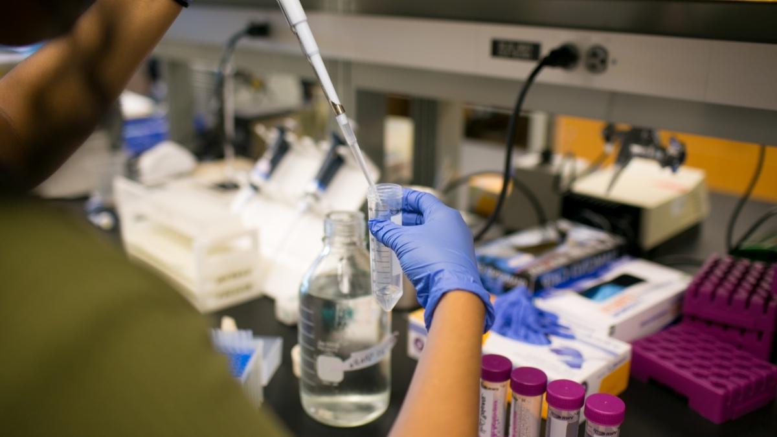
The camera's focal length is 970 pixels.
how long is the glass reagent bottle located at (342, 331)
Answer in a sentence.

I make the glass reagent bottle located at (342, 331) about 23.6 cm.

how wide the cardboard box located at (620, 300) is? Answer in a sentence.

That'd be about 9.7 cm.

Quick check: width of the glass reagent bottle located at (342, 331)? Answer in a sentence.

It measures about 10.0 cm.

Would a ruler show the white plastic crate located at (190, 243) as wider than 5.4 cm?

Yes.

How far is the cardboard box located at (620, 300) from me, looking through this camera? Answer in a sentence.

It's 119.1 cm away.

